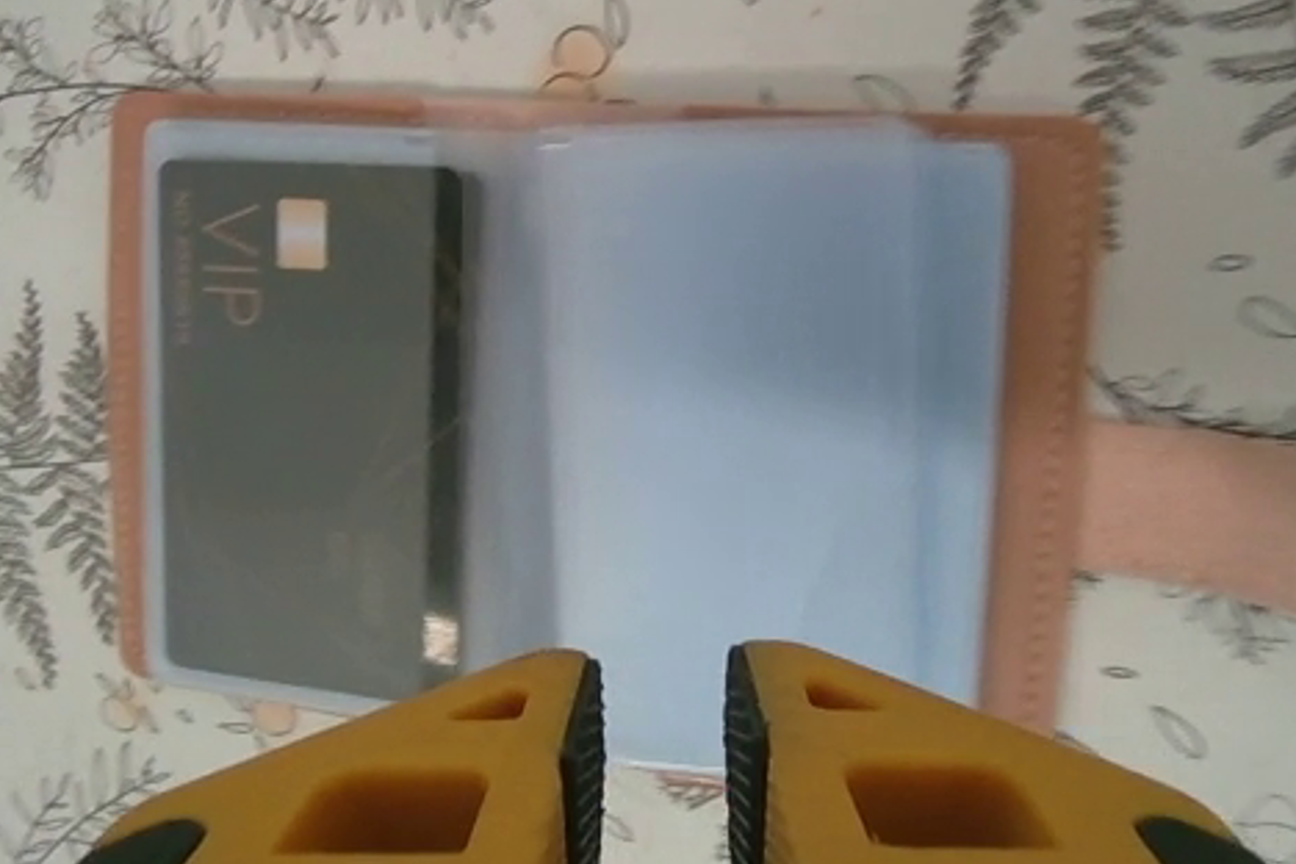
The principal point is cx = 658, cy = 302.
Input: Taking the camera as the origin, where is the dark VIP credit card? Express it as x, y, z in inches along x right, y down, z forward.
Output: (-2.2, 0.8, 7.0)
